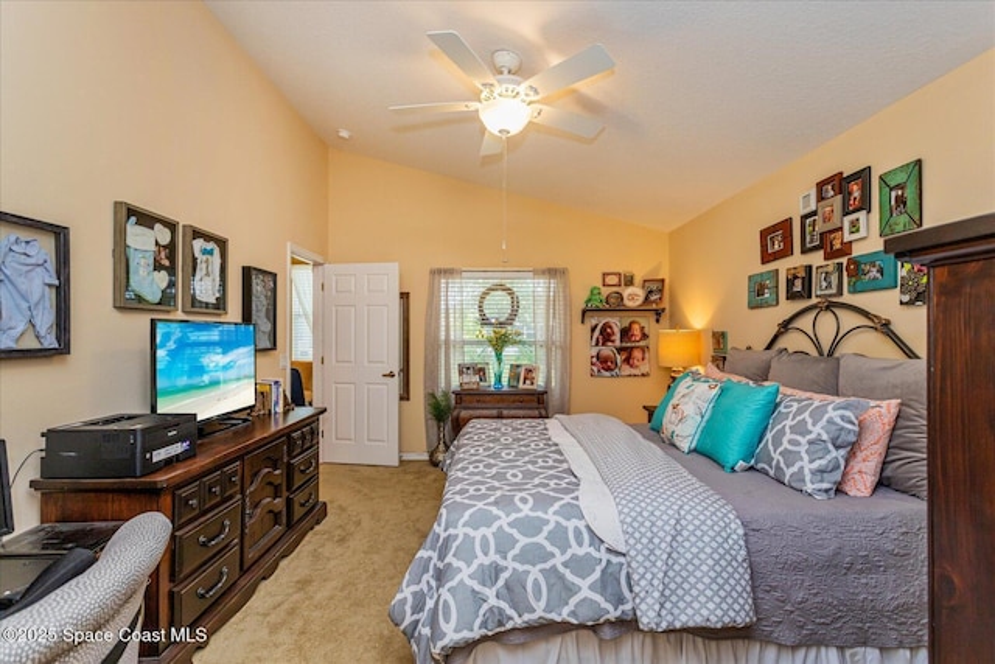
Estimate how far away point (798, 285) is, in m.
2.835
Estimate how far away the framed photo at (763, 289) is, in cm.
320.1
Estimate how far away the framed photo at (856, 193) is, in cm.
237.1
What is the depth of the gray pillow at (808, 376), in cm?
239.6
